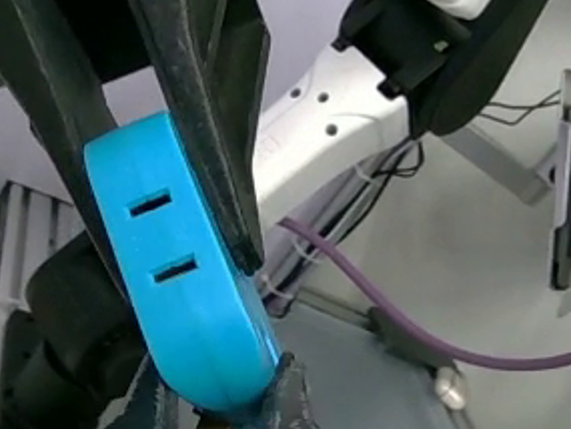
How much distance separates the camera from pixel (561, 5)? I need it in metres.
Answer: 0.807 metres.
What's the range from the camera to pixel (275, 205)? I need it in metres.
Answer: 0.483 metres.
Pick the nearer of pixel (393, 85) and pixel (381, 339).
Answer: Pixel (393, 85).
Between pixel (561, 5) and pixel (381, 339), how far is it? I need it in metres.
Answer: 0.424 metres.
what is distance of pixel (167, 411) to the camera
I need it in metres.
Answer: 0.110 metres.
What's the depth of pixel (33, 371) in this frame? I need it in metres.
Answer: 0.507 metres.
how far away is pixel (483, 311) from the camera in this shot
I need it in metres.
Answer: 1.094 metres.
